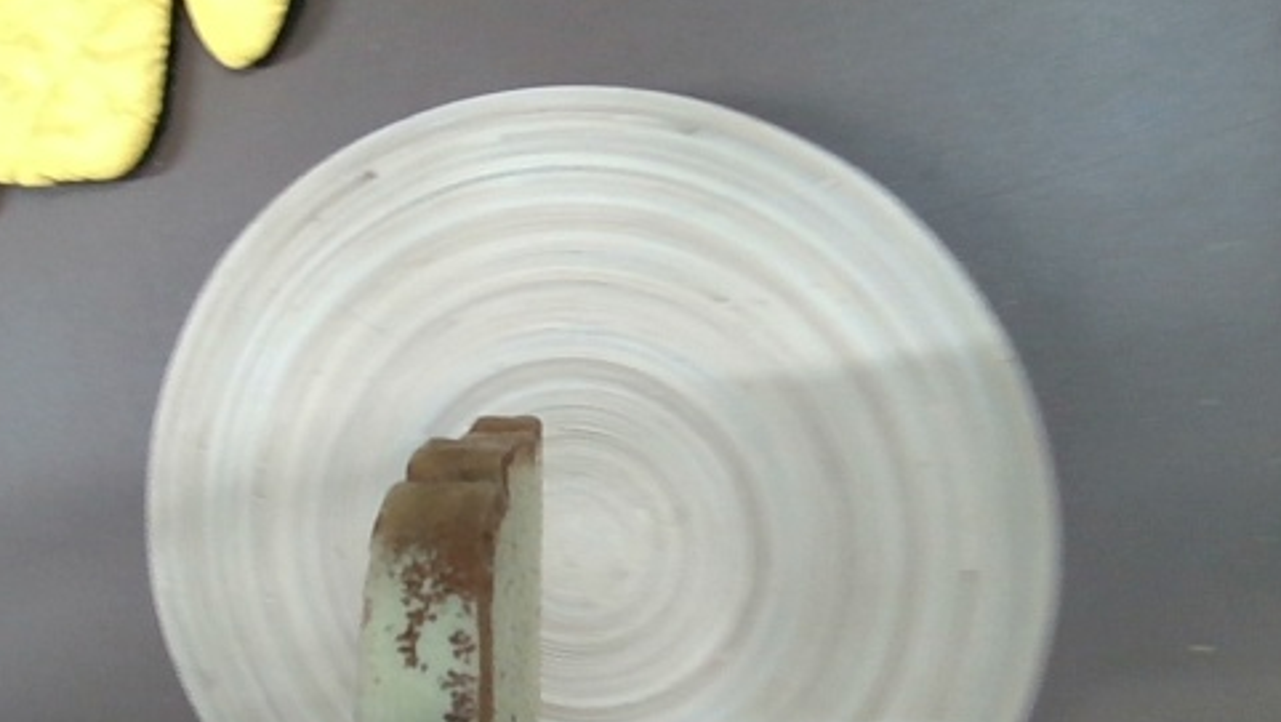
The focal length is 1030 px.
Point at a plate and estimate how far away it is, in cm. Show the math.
Pixel: (800, 560)
Edge pixels: (168, 369), (1039, 663)
Size in the image = sqrt((1039 - 168)^2 + (663 - 369)^2) = 919 px
Real size ≈ 29.7 cm
Depth = focal length * real size / size in the image = 1030 * 29.7 / 919 = 33.3 cm
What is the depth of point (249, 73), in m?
0.38
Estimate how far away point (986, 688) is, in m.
0.32
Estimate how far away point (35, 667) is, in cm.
45.7
